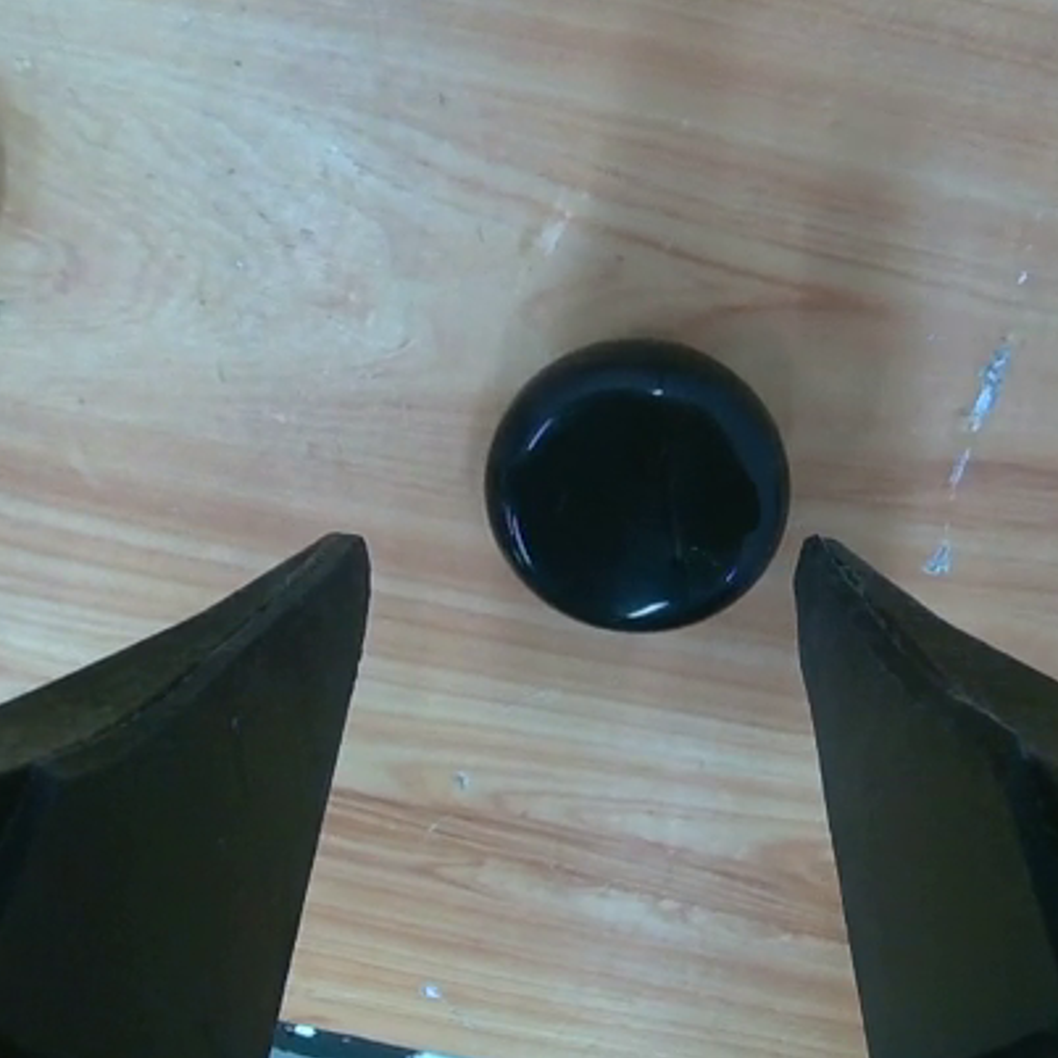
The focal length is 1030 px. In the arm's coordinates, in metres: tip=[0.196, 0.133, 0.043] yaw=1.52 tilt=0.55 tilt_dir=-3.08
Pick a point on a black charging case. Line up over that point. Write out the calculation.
Black charging case: pixel (638, 485)
Spot straight below the gripper: (589, 529)
Gap right in the image: about 0.008 m
Gap up in the image: about 0.007 m
Image right, in the arm's axes = (cos(yaw), sin(yaw)) = (cos(1.52), sin(1.52)) = (0.051, 0.999)
Image up, in the arm's axes = (-sin(yaw), cos(yaw)) = (-0.999, 0.051)
Move = gap right * image right + gap up * image up = 0.008 * (0.051, 0.999) + 0.007 * (-0.999, 0.051) = (-0.007, 0.008) m
Goal = tip + move = (0.196, 0.133) + (-0.007, 0.008) = (0.189, 0.141) m
Distance to move = sqrt((-0.007)^2 + 0.008^2) = 0.011 m
Lined up already (within 0.02 m)? 0.011 < 0.02, so yes
